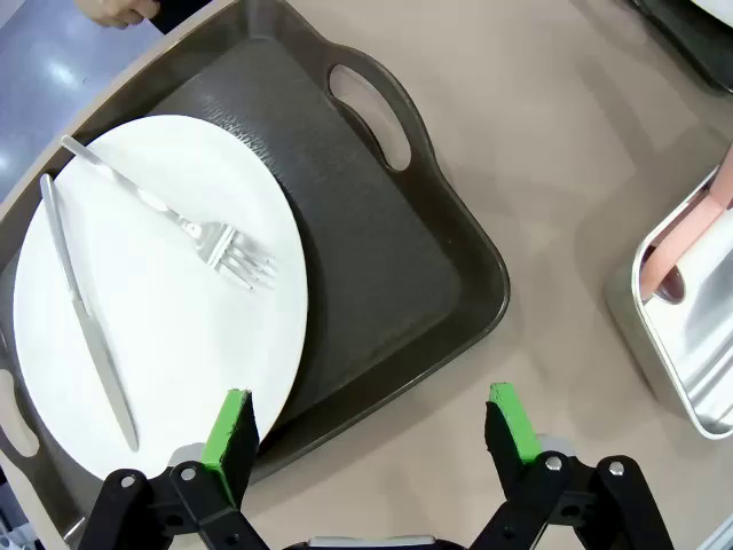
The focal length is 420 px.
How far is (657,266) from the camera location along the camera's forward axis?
0.177 meters

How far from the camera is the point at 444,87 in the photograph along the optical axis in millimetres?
254

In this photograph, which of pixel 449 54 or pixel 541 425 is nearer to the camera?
pixel 541 425

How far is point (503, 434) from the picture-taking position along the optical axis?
0.115 metres

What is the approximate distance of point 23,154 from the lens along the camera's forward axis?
1.358 metres

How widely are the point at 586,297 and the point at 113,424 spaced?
32.9 centimetres

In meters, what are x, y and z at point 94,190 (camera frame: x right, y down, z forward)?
(-0.207, -0.069, 0.267)

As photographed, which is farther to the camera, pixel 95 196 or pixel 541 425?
pixel 95 196

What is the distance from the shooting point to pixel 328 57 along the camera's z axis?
0.245 m

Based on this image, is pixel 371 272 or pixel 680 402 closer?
pixel 680 402

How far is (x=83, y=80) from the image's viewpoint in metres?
1.349

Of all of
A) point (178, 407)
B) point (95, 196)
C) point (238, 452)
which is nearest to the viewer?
point (238, 452)

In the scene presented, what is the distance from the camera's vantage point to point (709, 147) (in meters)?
0.225

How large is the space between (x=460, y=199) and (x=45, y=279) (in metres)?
0.315

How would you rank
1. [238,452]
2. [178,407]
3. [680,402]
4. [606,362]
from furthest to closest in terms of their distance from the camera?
[178,407]
[606,362]
[680,402]
[238,452]

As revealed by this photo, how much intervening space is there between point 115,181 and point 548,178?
29.8 cm

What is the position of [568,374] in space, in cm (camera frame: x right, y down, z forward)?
(12.2, 5.5, 22.6)

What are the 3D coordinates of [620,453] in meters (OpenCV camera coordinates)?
(0.162, 0.109, 0.214)

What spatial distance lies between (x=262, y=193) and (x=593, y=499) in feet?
0.726

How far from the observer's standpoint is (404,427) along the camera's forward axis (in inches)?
9.24

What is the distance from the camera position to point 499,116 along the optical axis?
9.75 inches

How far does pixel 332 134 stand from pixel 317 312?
115 mm

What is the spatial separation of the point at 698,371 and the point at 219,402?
0.313 meters
